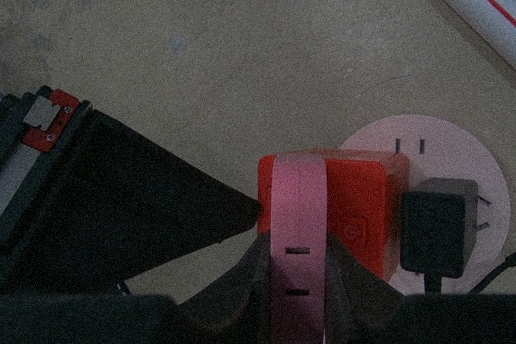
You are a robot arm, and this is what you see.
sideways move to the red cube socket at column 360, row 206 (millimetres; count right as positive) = 23
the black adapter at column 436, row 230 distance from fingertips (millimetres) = 57
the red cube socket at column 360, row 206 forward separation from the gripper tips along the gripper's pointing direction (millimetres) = 12
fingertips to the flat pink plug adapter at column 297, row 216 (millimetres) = 35
